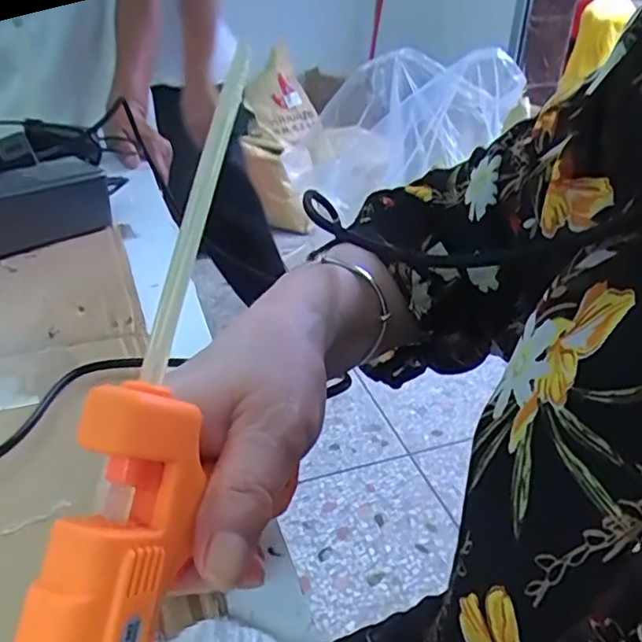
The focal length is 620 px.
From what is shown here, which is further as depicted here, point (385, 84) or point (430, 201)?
point (385, 84)

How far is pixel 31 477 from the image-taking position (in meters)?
0.28

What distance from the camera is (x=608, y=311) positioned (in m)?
0.22

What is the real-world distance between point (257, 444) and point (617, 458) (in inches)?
4.63

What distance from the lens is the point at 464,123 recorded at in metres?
1.99

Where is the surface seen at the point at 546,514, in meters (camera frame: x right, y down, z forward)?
(0.079, 0.068, 0.219)

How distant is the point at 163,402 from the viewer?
17.7 cm

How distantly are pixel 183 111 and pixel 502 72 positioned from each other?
108.4 centimetres

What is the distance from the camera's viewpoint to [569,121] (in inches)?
11.23

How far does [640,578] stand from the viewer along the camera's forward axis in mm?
189

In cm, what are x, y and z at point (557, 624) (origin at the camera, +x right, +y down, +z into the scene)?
(8.1, 10.4, 21.5)

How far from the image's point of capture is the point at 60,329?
1.300 ft

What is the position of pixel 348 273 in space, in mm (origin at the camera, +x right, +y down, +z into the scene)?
(14, -23, 303)

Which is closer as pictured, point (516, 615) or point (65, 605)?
point (65, 605)

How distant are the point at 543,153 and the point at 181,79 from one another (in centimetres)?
117.4

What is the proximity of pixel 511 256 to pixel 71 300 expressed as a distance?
291 mm

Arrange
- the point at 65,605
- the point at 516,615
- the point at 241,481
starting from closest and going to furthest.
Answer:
the point at 65,605 → the point at 241,481 → the point at 516,615

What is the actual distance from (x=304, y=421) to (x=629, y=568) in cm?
11.2

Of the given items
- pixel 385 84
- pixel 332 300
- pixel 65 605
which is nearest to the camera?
pixel 65 605

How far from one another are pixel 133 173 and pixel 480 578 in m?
0.59

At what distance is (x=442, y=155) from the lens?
6.178 ft

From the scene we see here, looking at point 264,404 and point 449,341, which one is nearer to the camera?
point 264,404

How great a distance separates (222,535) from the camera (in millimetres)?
187
